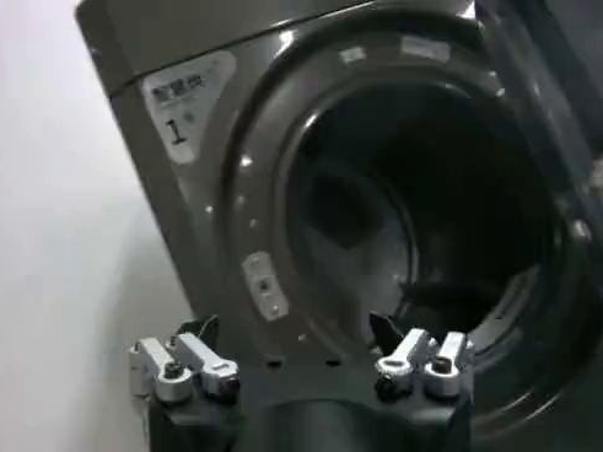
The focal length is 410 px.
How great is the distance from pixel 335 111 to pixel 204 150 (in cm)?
19.2

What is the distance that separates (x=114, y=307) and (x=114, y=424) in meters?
0.336

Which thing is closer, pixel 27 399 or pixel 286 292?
pixel 286 292

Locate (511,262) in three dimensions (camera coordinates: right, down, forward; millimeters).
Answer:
(332, 58, 659)

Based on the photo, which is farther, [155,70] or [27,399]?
[27,399]

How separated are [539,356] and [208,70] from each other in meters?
0.608

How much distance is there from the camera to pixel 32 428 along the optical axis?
1097 mm

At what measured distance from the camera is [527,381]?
1.889ft

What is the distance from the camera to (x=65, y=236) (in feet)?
3.971

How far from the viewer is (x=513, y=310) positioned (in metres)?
0.631

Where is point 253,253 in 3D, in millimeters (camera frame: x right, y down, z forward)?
(-63, 36, 522)

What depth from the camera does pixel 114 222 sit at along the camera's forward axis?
1.247m

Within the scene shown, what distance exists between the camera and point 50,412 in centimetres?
111.3

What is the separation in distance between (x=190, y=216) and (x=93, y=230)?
88.9cm

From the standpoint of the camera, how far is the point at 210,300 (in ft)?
1.649

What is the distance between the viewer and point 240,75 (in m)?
0.534
